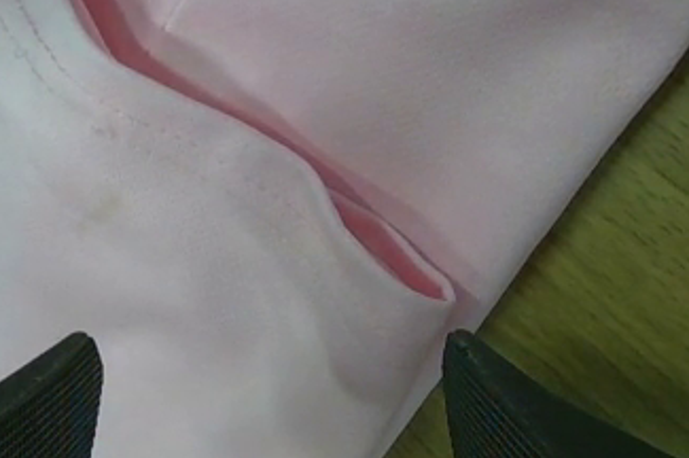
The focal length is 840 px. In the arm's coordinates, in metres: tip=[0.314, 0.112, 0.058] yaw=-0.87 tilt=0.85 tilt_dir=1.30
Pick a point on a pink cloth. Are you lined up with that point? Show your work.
Pink cloth: pixel (263, 30)
Spot straight below the gripper: (342, 314)
Offset right in the picture ≈ -0.018 m
Offset up in the picture ≈ 0.057 m
Picture right, in the arm's axes = (cos(yaw), sin(yaw)) = (cos(-0.87), sin(-0.87)) = (0.645, -0.764)
Picture up, in the arm's axes = (-sin(yaw), cos(yaw)) = (0.764, 0.645)
Move = offset right × picture right + offset up × picture up = -0.018 × (0.645, -0.764) + 0.057 × (0.764, 0.645) = (0.032, 0.051) m
Goal = tip + move = (0.314, 0.112) + (0.032, 0.051) = (0.346, 0.163) m
Distance to move = √(0.032² + 0.051²) = 0.060 m
Lined up (within 0.02 m)? 0.060 ≥ 0.02, so no
